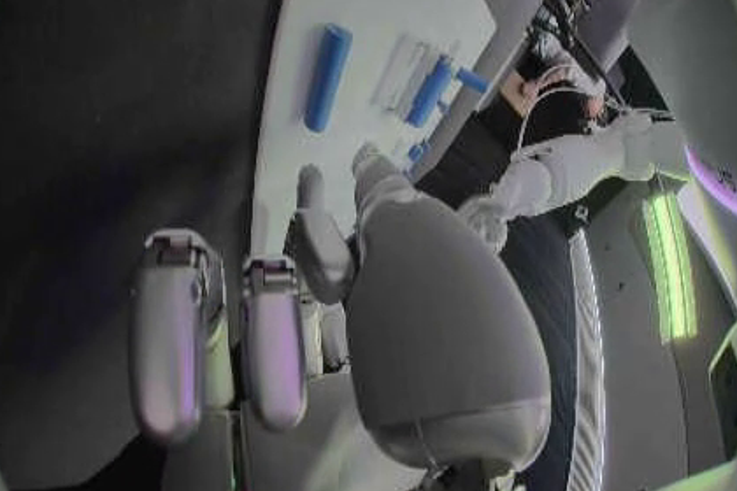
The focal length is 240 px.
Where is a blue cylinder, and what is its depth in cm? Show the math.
Pixel: (336, 41)
Edges: (312, 131), (340, 27)
Span in the image = √((340 - 312)² + (131 - 27)²) = 108 px
Physical span ≈ 4.9 cm
Depth = focal length · physical span / span in the image = 240 · 4.9 / 108 = 10.9 cm
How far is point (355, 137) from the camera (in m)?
0.21
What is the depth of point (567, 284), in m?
1.80
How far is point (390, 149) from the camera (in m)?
0.30
